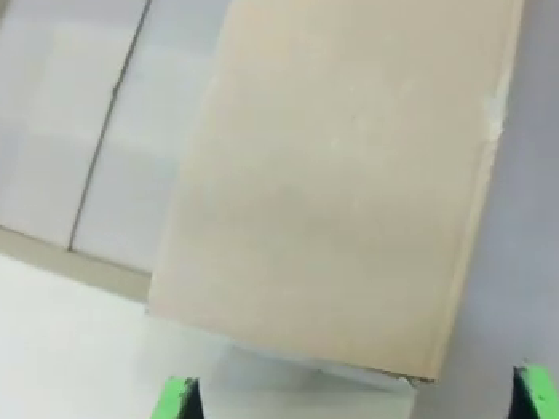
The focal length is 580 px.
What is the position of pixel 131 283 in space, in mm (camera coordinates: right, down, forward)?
(-81, 40, 308)

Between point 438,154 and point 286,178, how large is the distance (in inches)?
2.48

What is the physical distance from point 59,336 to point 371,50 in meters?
0.19

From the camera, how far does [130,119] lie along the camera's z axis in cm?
37.0

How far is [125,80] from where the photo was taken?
1.225 feet

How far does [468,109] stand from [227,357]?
14.9 centimetres

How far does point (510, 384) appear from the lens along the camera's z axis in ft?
1.05

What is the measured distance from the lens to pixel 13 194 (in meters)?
0.38

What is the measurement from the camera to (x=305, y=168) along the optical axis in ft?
0.73

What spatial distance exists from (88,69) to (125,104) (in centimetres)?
4.0

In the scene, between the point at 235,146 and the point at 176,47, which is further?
the point at 176,47

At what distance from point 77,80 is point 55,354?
200 mm

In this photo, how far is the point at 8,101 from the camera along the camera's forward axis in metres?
0.39

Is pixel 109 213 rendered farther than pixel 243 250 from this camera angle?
Yes

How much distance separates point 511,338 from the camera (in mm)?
323

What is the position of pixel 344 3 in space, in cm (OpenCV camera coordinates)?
(2.5, -8.4, 22.6)

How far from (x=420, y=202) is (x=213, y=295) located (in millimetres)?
90

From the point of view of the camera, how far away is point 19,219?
1.233 feet

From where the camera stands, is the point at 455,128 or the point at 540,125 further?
the point at 540,125

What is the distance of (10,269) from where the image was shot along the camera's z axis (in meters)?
0.27

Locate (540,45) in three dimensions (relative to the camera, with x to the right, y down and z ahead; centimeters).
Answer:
(16.6, -10.7, 33.6)
